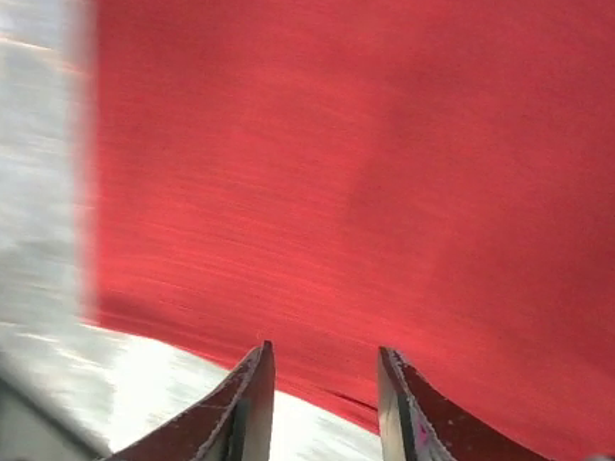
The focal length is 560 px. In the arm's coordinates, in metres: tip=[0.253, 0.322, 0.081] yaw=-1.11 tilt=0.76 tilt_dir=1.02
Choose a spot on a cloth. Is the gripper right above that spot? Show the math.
Cloth: pixel (492, 160)
Where the gripper would land: (407, 300)
Error right in the image ≈ 0.028 m
Error up in the image ≈ 0.051 m
Image right, in the arm's axes = (cos(yaw), sin(yaw)) = (cos(-1.11), sin(-1.11)) = (0.445, -0.896)
Image up, in the arm's axes = (-sin(yaw), cos(yaw)) = (0.896, 0.445)
Move = error right * image right + error up * image up = 0.028 * (0.445, -0.896) + 0.051 * (0.896, 0.445) = (0.058, -0.002) m
New position = tip + move = (0.253, 0.322) + (0.058, -0.002) = (0.311, 0.320) m
Distance to move = sqrt(0.058^2 + (-0.002)^2) = 0.058 m
Lined up (within 0.02 m)? 0.058 >= 0.02, so no
